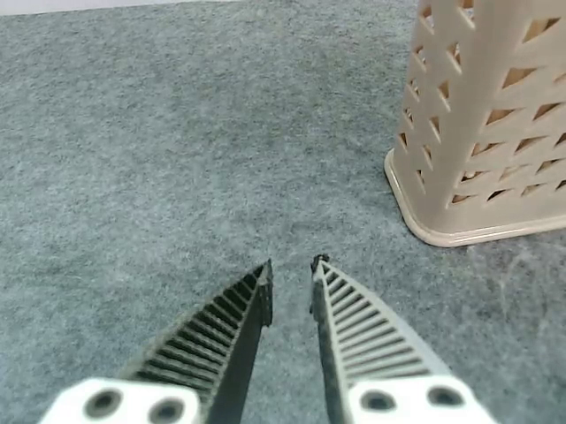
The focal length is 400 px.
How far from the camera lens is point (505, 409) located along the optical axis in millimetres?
153

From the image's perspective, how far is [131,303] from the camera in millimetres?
194

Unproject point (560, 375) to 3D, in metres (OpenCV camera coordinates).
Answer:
(0.111, 0.066, 0.158)

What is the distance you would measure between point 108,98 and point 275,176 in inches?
6.00

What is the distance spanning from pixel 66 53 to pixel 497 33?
0.343 m

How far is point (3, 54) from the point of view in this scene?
0.349m

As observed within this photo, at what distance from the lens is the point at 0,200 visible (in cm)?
24.2

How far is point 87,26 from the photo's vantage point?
0.367 meters

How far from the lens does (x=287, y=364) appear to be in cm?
17.0

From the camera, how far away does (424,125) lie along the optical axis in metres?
0.175

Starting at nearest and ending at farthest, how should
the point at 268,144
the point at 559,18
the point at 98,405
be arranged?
the point at 98,405
the point at 559,18
the point at 268,144

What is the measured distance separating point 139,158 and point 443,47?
0.615 feet

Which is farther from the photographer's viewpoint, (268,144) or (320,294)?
(268,144)

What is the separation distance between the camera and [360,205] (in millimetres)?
219

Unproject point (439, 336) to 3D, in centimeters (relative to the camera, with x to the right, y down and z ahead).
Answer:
(6.7, 5.4, 17.3)

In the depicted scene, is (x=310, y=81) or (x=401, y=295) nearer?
(x=401, y=295)

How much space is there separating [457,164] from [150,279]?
0.151 metres

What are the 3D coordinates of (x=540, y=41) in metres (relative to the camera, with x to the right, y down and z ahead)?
(0.074, -0.048, 0.113)

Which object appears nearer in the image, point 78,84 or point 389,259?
point 389,259

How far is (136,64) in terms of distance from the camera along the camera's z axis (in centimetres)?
32.4

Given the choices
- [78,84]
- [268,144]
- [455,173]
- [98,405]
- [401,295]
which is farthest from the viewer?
[78,84]

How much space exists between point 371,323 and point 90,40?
363 mm

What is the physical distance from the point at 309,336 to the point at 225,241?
0.067m
